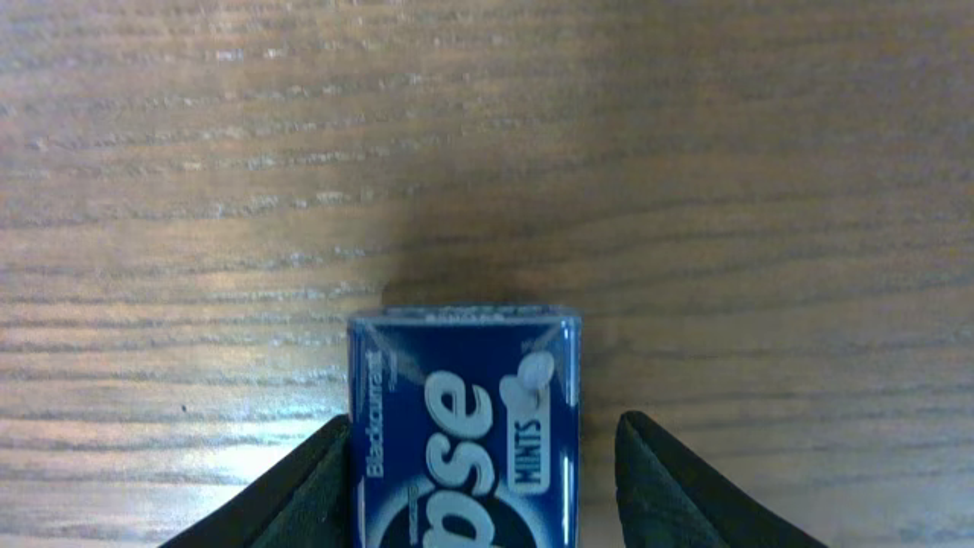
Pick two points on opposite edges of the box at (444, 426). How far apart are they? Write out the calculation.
Physical span ≈ 3.7 cm
Edge pixels: (353, 426), (577, 426)
Span in pixels = 577 - 353 = 224 px
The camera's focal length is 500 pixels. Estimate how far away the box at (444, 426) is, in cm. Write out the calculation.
Distance = focal length · physical span / span in pixels = 500 · 3.7 / 224 = 8.3 cm
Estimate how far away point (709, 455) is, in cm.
10.3
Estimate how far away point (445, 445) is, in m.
0.079
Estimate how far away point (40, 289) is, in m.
0.103
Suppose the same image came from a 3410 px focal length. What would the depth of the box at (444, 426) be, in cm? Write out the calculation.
Distance = focal length · physical span / span in pixels = 3410 · 3.7 / 224 = 56.3 cm
